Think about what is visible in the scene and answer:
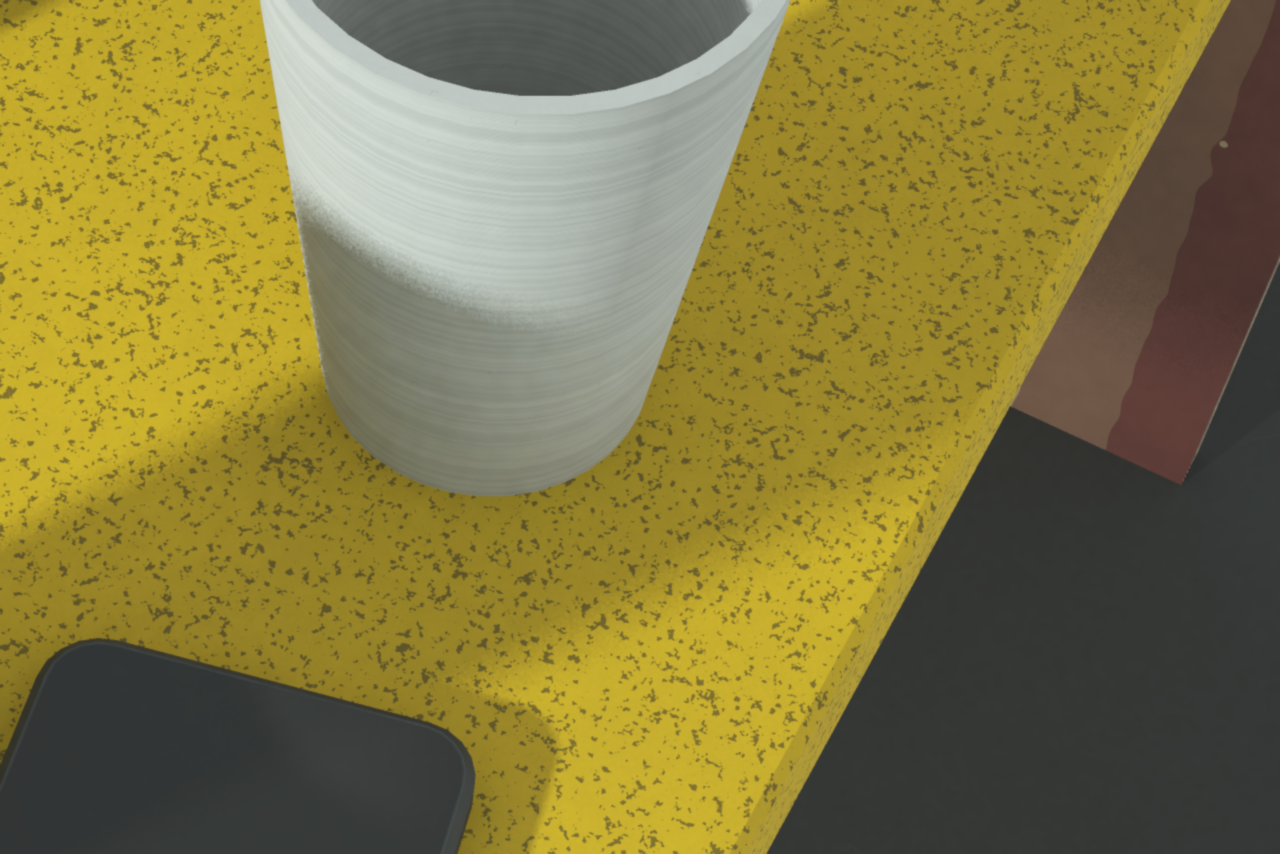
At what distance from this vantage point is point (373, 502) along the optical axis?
51.6 centimetres

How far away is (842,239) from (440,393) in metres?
0.095

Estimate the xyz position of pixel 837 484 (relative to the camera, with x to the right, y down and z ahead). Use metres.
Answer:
(0.032, 0.009, 0.526)

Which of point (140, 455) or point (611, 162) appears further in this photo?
point (140, 455)

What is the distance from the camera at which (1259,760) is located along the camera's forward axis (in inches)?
53.87

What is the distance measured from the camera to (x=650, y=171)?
1.448ft

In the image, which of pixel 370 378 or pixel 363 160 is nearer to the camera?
pixel 363 160

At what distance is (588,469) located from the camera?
0.523 metres

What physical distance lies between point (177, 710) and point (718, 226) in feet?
0.437

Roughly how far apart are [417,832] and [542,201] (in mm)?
99

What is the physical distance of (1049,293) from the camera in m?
0.554

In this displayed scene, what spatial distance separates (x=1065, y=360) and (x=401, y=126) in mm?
1010

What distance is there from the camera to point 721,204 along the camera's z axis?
55.6cm

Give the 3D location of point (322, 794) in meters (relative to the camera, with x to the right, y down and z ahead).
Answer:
(-0.047, 0.054, 0.477)

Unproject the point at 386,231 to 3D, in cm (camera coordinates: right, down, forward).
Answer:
(-3.6, -2.8, 45.5)

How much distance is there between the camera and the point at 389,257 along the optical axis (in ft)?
1.512

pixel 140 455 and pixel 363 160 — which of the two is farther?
pixel 140 455

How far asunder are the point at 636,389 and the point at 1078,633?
91.0 centimetres

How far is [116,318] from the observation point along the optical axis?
531 millimetres

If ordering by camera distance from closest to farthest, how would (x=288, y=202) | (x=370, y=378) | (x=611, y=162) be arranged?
(x=611, y=162)
(x=370, y=378)
(x=288, y=202)

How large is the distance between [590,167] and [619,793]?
10.7 centimetres

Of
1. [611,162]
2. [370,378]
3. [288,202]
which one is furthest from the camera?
[288,202]

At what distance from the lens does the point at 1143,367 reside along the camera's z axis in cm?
139.4
